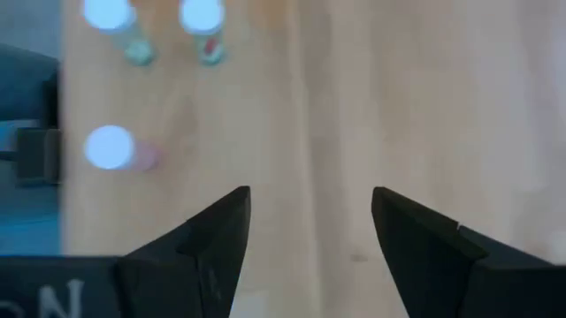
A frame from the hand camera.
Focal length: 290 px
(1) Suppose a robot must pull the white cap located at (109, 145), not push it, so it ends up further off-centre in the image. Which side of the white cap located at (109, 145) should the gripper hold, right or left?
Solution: left
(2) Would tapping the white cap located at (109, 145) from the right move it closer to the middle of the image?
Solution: no
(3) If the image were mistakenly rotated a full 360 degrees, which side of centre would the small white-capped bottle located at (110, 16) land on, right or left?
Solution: left
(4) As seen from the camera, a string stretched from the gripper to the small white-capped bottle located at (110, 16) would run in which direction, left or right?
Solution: left
